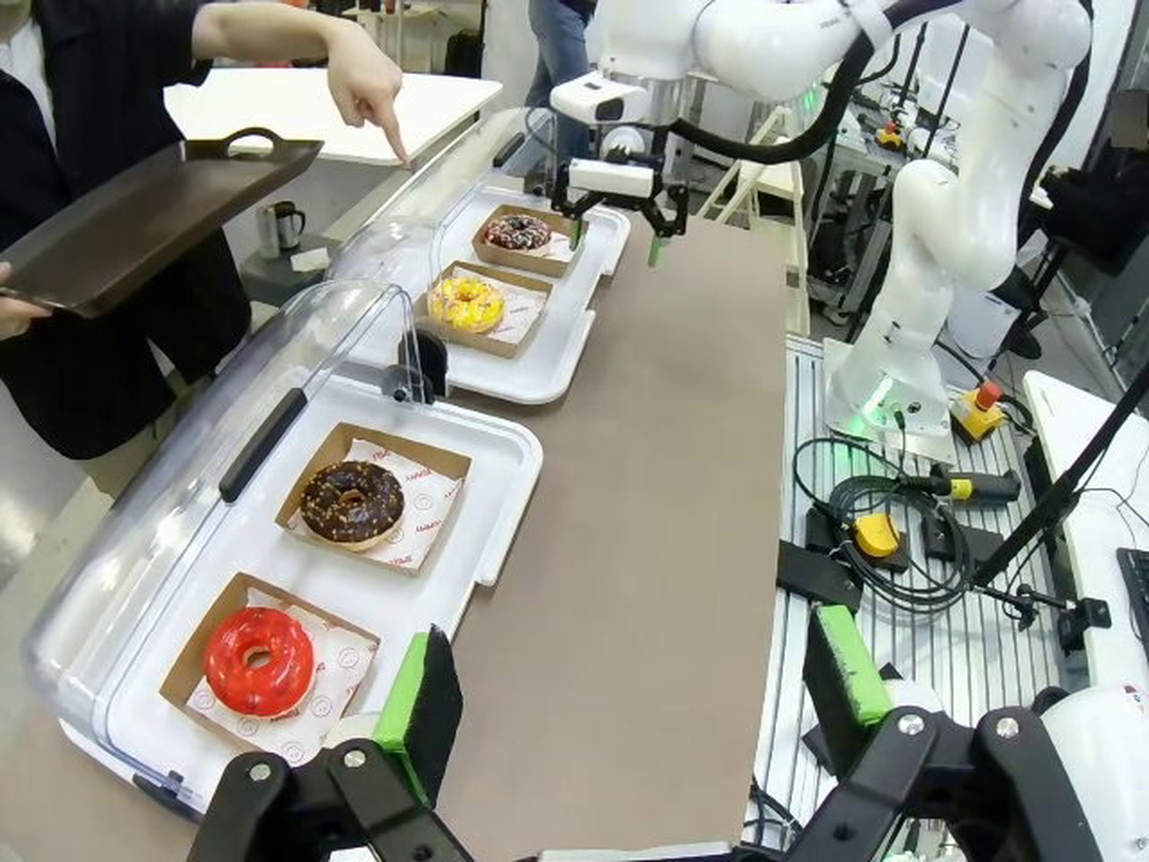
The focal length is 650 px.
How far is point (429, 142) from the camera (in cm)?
122.2
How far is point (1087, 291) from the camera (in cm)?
287.1
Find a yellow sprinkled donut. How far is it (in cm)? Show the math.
Location: (464, 304)
Opposite edges: (429, 305), (503, 305)
Size in pixels = 503 − 429 = 74 px
Actual size ≈ 8.9 cm
Depth = focal length × actual size / size in pixels = 650 × 8.9 / 74 = 78.2 cm
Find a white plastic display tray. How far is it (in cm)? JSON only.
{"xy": [392, 606], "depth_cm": 51.9}
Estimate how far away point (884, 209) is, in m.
2.172
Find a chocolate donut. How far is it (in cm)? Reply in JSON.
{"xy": [352, 501], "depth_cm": 55.6}
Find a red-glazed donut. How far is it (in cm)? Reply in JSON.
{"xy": [261, 656], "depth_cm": 44.8}
